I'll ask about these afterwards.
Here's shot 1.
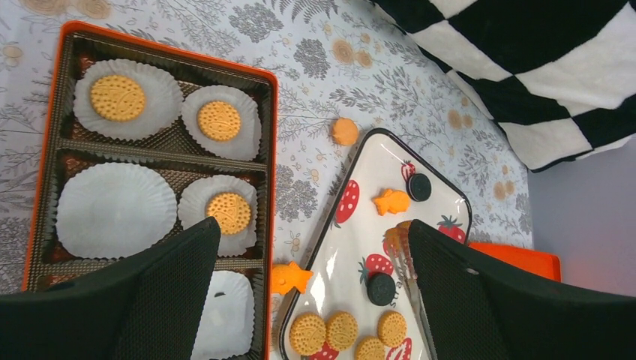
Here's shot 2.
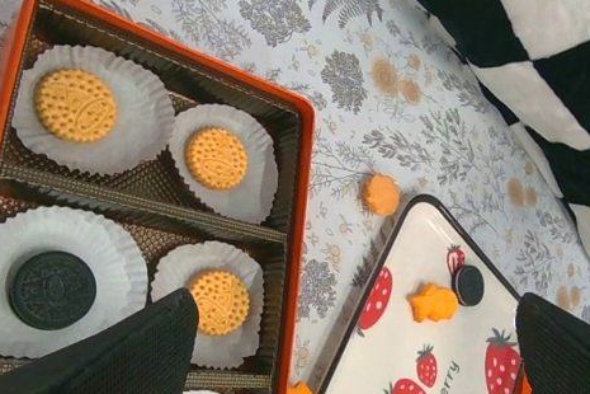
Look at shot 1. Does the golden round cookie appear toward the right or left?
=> Left
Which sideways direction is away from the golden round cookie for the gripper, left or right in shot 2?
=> Right
